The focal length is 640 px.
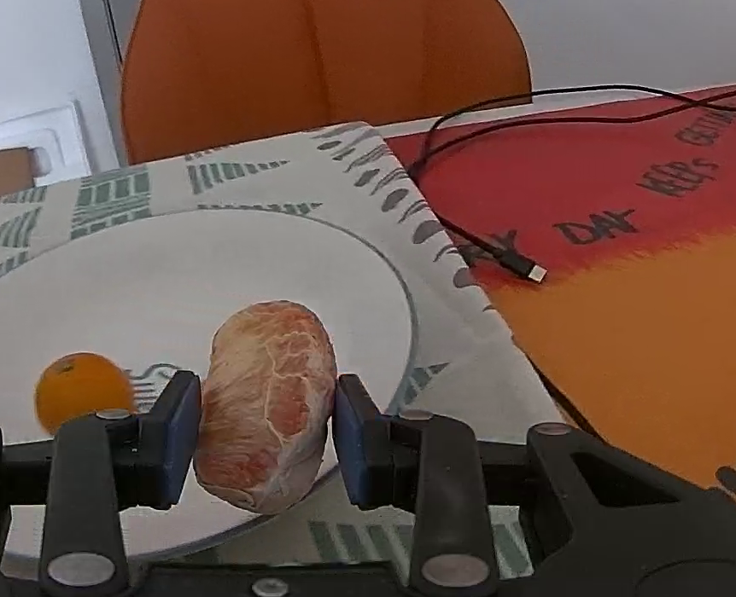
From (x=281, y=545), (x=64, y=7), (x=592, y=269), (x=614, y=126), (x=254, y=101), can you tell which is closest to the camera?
(x=281, y=545)

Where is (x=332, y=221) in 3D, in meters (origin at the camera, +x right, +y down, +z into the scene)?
(-0.020, -0.045, 0.367)

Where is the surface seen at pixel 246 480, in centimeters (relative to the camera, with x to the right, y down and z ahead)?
(-2.3, 3.6, 11.9)

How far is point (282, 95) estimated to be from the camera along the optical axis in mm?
714

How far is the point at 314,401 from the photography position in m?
0.129

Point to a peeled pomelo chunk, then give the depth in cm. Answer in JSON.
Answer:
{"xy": [267, 405], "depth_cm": 12.4}

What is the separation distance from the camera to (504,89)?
2.291 feet

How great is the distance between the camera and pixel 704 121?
1.539ft

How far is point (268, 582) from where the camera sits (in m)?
0.058

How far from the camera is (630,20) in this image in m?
0.831

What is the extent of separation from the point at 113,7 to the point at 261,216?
1429 mm

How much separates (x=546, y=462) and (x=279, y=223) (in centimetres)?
22.7

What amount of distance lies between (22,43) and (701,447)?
169.7 cm

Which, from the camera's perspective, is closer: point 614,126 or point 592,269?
point 592,269

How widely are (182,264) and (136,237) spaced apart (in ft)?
0.096

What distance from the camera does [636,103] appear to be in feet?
1.680

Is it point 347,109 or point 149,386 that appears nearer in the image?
point 149,386

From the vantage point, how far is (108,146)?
5.211 feet
